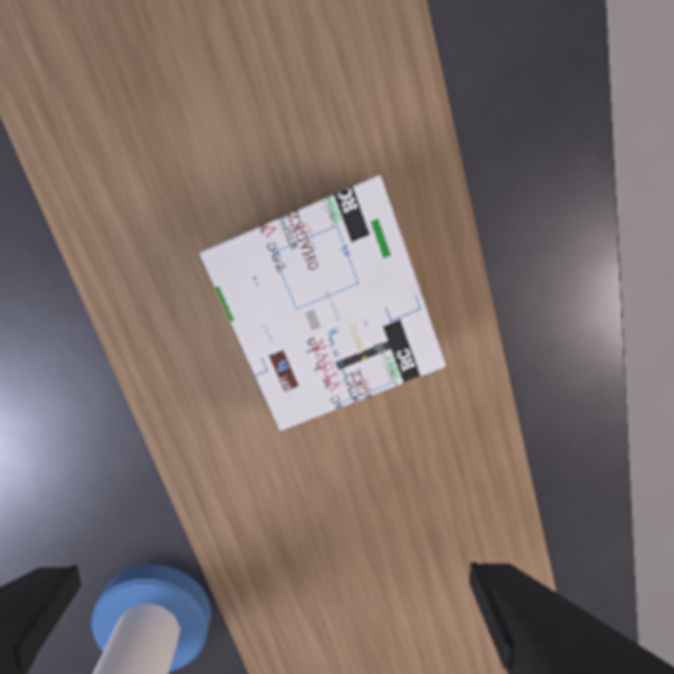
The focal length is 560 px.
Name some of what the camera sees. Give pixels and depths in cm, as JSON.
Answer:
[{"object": "box", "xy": [325, 304], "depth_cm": 33.5}]

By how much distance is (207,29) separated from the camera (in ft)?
1.16

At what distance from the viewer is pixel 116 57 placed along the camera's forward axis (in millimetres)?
353

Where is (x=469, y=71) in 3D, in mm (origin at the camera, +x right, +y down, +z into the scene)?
(80, -159, 369)

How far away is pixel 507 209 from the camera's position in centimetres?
38.5

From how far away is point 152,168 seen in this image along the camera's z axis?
0.37 m

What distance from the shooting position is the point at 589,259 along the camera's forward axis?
1.295 feet

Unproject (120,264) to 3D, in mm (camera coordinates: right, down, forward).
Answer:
(-145, -46, 375)

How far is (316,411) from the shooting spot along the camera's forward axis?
347 millimetres

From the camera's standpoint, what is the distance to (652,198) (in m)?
1.23

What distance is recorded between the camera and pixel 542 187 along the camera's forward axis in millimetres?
384
